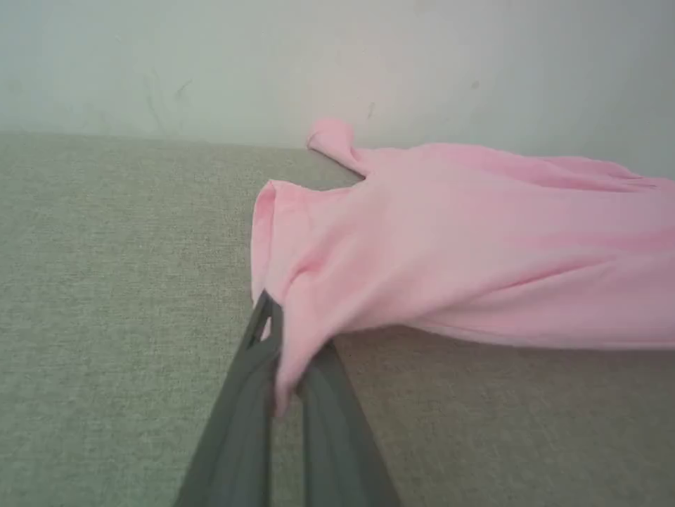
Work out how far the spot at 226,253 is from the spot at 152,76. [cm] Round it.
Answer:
30 cm
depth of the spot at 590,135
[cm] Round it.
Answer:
55 cm
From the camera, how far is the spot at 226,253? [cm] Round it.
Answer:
18 cm
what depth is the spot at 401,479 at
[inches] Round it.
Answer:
5 in
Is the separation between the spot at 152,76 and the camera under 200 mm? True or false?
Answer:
false
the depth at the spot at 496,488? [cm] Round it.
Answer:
13 cm
